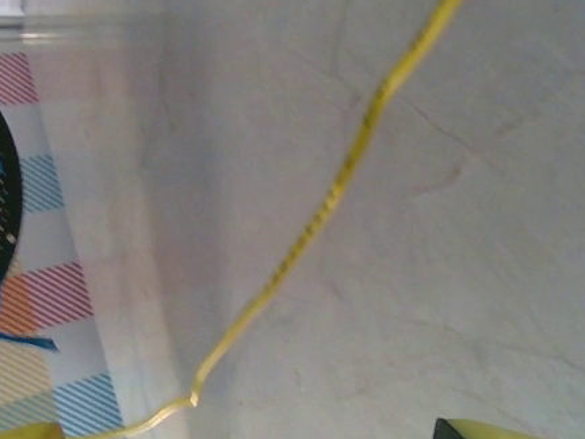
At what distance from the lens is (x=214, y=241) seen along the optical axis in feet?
1.15

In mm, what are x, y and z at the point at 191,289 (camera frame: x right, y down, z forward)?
(-77, 53, 399)

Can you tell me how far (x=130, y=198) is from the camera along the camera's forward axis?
1.588 ft

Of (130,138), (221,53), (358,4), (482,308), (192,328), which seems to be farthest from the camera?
(130,138)

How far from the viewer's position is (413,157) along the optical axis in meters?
0.20

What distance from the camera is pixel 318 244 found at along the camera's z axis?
25.4 cm

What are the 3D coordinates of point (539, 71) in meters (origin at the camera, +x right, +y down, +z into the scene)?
(0.067, -0.040, 0.155)

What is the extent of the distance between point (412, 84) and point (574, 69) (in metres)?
0.06

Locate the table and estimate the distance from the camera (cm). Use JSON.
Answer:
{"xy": [517, 260], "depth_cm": 17.0}

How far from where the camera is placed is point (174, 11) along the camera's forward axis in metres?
0.34

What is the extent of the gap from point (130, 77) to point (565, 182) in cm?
35.4

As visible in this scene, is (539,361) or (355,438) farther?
(355,438)

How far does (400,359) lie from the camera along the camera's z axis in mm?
221

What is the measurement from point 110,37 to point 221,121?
0.663ft

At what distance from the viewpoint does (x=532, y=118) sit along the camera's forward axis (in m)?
0.16

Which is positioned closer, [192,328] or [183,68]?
[183,68]

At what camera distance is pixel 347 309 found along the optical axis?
245mm

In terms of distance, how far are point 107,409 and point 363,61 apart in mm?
717
